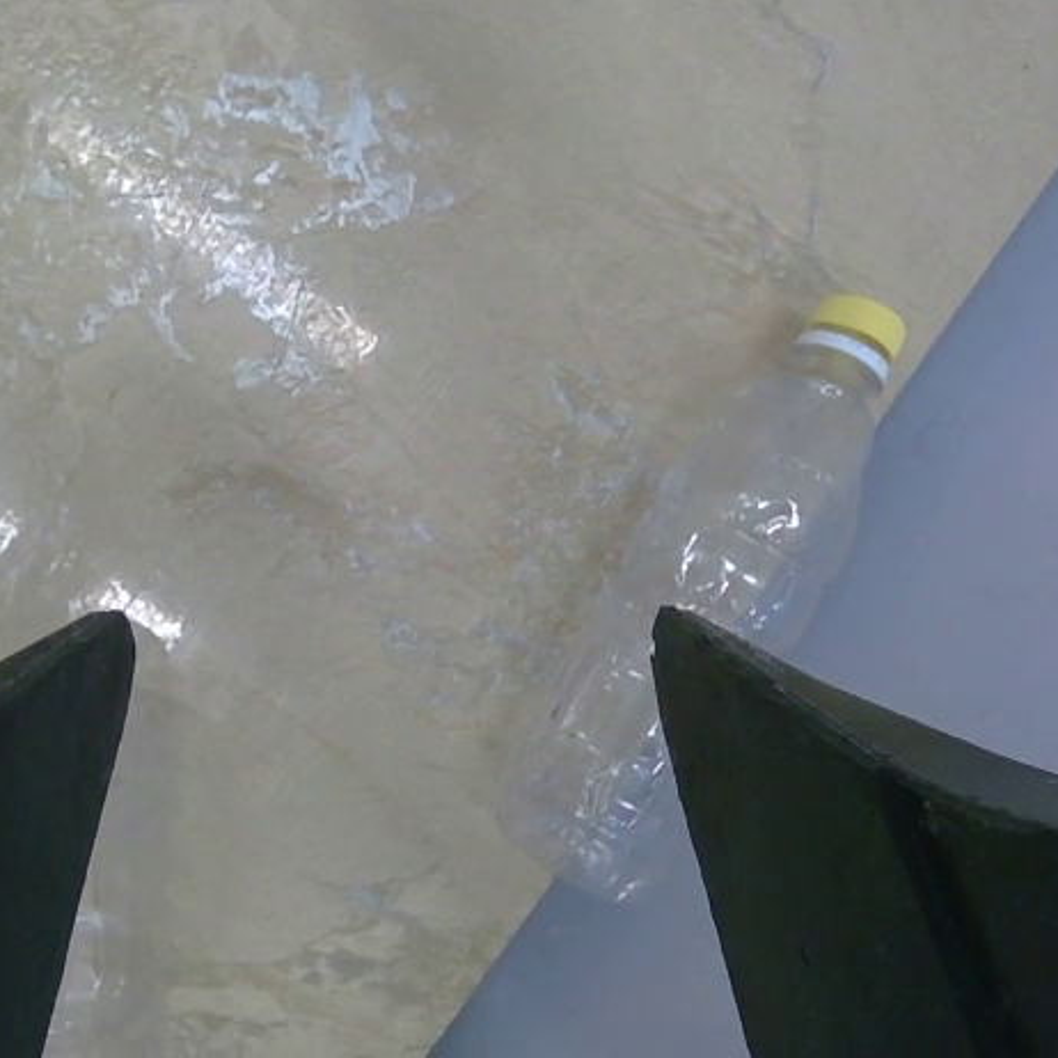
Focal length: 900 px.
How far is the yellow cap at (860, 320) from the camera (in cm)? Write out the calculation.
Physical span ≈ 2.9 cm
Edge pixels: (822, 305), (905, 338)
Span in the image = √((905 − 822)² + (338 − 305)²) = 89 px
Distance = focal length × physical span ÷ span in the image = 900 × 2.9 ÷ 89 = 29.3 cm
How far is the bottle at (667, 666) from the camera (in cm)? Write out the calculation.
Physical span ≈ 20.9 cm
Edge pixels: (552, 866), (878, 304)
Span in the image = √((878 − 552)² + (866 − 304)²) = 650 px
Distance = focal length × physical span ÷ span in the image = 900 × 20.9 ÷ 650 = 28.9 cm
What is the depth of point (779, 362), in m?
0.33
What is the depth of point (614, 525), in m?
0.33
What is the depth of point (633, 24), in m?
0.29
